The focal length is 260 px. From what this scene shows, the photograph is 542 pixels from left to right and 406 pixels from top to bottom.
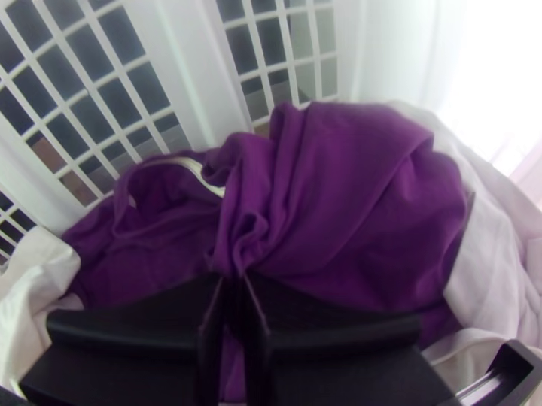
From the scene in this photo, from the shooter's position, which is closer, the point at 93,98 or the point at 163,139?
the point at 93,98

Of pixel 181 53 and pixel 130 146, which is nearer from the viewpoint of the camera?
pixel 181 53

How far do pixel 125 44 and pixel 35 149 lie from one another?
0.092 meters

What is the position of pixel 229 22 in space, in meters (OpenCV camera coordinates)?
(-0.020, -0.108, 0.126)

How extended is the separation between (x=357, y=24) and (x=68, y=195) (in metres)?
0.254

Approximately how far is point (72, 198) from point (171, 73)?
12.0cm

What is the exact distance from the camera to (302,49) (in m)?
0.158

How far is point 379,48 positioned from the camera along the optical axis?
17.1 cm

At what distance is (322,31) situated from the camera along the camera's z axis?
0.150 metres

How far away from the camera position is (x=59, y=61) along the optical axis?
0.092 metres

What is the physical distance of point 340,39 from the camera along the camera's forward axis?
0.160 metres

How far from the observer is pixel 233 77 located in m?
0.154

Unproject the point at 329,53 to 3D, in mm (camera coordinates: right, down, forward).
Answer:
(47, -110, 167)

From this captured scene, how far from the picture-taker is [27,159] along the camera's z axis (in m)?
0.114

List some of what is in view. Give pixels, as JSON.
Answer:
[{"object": "bunched purple garment", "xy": [363, 188]}]

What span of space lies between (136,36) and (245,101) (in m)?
0.086

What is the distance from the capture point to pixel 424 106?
18.3 centimetres

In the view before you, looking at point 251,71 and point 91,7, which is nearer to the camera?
point 91,7
